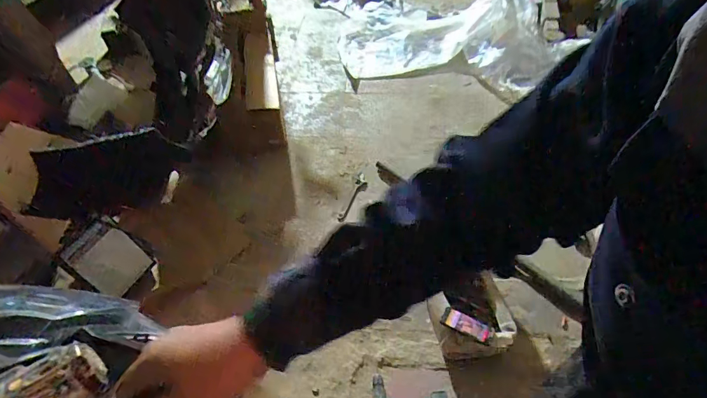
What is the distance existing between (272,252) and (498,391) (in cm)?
98.8

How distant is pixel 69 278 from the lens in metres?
1.530

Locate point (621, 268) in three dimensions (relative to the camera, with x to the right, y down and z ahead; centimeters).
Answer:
(23.5, 6.1, 36.5)

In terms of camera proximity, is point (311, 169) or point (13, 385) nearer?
point (13, 385)

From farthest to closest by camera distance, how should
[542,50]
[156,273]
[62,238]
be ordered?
[542,50], [156,273], [62,238]

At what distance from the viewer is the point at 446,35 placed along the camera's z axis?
8.360ft

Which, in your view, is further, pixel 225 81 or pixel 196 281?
pixel 225 81

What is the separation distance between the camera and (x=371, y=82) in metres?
2.494

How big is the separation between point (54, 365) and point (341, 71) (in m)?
2.542

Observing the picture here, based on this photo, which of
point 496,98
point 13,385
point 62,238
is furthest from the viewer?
point 496,98

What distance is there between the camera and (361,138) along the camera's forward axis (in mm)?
2118

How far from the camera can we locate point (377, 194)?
1917 millimetres

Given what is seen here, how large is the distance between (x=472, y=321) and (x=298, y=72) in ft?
6.507

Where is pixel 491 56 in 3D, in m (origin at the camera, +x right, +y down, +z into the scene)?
(0.783, -0.808, 2.359)

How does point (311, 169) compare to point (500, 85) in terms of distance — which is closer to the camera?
point (311, 169)

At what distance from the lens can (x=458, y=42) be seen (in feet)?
8.035

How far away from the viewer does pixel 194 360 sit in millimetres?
348

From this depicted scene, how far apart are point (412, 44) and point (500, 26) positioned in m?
0.517

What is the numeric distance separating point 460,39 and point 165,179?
1.789 meters

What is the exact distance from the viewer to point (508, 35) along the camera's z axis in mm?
2431

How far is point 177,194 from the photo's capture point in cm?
179.9

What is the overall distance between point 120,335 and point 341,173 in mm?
1498

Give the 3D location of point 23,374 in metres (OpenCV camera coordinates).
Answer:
(-0.320, 0.170, 0.404)
